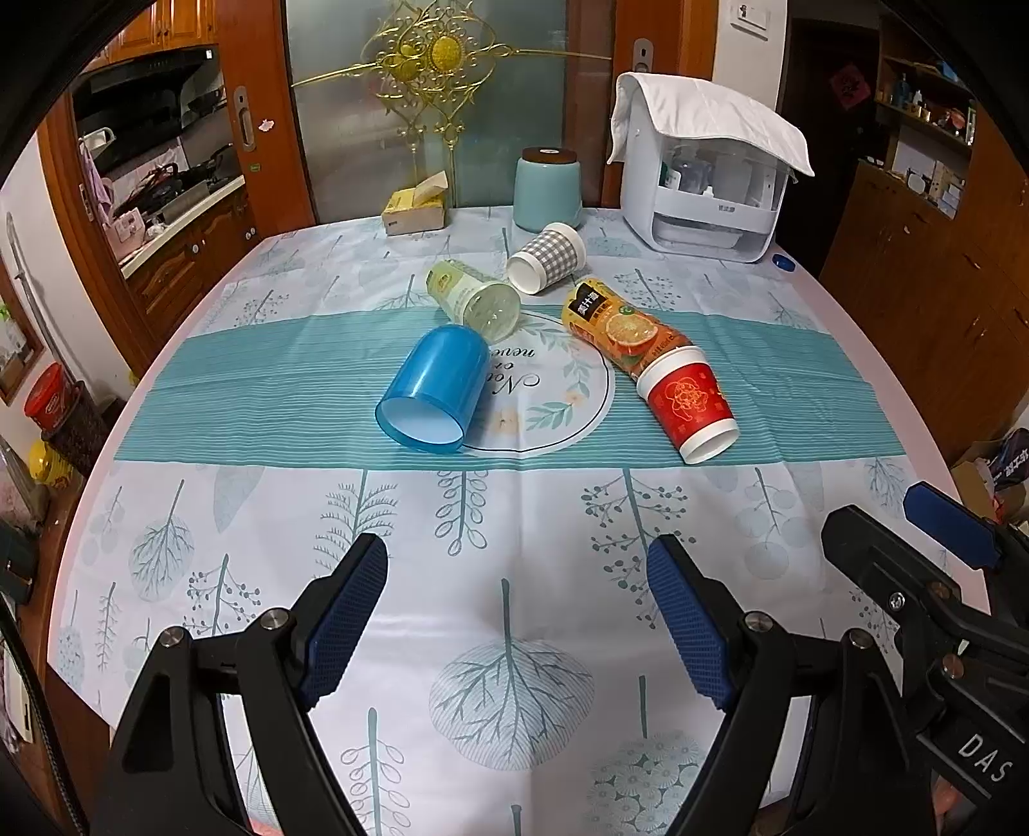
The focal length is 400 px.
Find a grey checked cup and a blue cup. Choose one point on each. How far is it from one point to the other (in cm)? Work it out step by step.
Grey checked cup: pixel (547, 258), depth ≈ 42.5 cm
Blue cup: pixel (435, 386), depth ≈ 28.0 cm
Gap across the image ≈ 19.6 cm
Depth gap = 42.5 - 28.0 = 14.5 cm
Distance = √(gap across the image² + depth gap²) = √(19.6² + 14.5²) = 24.4 cm
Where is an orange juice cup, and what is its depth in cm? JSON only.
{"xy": [621, 328], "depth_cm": 33.6}
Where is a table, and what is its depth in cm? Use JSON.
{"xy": [837, 335], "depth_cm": 44.7}
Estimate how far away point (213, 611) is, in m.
0.217
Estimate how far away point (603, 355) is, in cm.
38.7
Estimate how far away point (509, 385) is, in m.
0.360
